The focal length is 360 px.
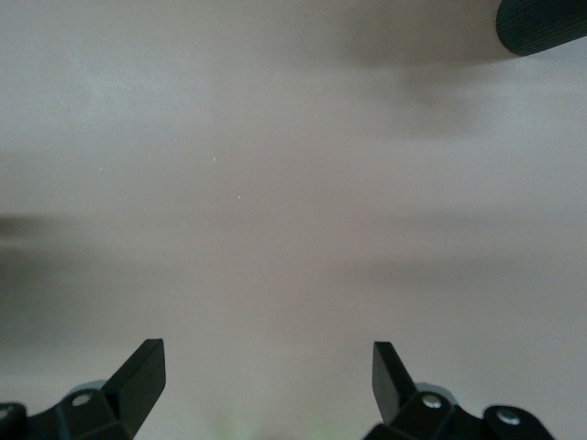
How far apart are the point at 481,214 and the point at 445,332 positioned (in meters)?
0.21

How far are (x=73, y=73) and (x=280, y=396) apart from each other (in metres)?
0.61

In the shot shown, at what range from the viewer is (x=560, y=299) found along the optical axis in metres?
0.59

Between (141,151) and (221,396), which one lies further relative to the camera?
(221,396)

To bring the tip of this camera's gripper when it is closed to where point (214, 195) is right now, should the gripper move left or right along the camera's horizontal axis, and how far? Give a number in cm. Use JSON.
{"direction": "left", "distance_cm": 11.4}

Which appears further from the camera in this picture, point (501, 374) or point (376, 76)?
point (501, 374)

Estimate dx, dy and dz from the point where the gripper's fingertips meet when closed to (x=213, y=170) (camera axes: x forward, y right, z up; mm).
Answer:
(372, -114, 136)

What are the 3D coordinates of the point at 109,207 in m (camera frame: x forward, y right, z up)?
(0.547, -0.289, 0.021)

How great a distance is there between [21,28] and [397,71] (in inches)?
20.77

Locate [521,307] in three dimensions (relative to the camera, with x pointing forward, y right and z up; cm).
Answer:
(59.1, 37.9, -14.5)

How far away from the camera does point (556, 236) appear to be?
56.2 cm

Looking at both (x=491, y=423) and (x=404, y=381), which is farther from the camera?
(x=404, y=381)

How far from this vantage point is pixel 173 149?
52.8 centimetres

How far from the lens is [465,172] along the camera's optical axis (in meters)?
0.54

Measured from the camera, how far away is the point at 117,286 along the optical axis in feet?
1.90

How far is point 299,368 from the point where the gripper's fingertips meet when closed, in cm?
49.4

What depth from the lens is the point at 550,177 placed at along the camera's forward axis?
541 mm

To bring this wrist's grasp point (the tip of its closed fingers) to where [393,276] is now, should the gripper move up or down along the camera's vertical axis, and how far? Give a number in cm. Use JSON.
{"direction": "down", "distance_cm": 3.0}

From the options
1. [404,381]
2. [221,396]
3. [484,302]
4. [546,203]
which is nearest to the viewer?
[404,381]

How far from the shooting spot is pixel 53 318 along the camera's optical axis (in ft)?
1.94

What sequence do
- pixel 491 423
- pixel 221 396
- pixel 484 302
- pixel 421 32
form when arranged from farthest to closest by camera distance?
pixel 221 396 → pixel 484 302 → pixel 421 32 → pixel 491 423

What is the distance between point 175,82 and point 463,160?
1.444ft

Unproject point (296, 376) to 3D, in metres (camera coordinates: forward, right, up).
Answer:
(0.620, 0.002, -0.272)

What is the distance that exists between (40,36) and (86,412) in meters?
0.58

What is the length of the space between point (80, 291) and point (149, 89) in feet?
1.13

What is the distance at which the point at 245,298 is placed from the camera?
0.58 meters

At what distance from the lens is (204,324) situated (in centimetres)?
59.5
